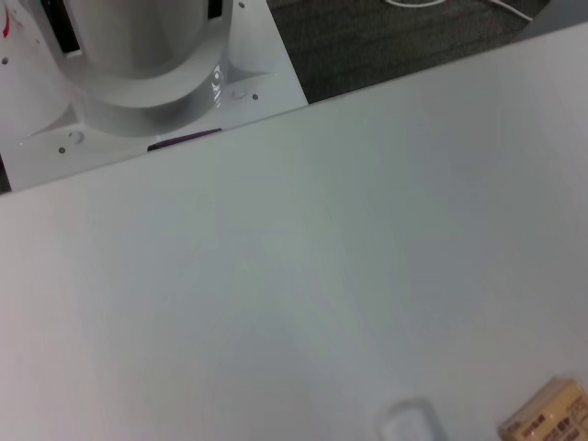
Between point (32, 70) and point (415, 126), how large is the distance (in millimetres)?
676

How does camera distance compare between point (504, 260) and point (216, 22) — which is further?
point (216, 22)

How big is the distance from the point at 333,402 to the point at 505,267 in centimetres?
8.4

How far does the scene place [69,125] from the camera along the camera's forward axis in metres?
0.739

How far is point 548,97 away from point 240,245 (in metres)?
0.144

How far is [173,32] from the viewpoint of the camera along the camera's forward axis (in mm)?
595

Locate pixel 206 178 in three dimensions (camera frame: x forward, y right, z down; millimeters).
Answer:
(202, -34, -16)

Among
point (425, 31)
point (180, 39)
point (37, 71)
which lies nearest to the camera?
point (180, 39)

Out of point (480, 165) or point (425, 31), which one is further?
point (425, 31)

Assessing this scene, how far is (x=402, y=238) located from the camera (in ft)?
0.689

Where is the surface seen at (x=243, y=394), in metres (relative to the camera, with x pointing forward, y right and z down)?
(0.187, -0.019, 0.058)

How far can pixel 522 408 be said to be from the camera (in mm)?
201

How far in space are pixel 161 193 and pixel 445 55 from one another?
108.2 centimetres

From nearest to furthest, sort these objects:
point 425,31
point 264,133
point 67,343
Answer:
point 67,343, point 264,133, point 425,31

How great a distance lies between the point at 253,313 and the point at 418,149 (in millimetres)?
91

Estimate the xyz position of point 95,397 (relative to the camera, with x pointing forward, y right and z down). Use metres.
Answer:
(0.179, -0.065, 0.056)

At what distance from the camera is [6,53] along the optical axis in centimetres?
74.0

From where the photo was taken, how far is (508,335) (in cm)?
20.8

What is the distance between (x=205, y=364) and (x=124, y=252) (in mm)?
47

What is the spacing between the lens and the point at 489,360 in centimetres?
20.4

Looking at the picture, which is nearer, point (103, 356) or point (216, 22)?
point (103, 356)

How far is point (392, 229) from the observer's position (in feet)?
0.689

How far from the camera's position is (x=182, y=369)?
185mm
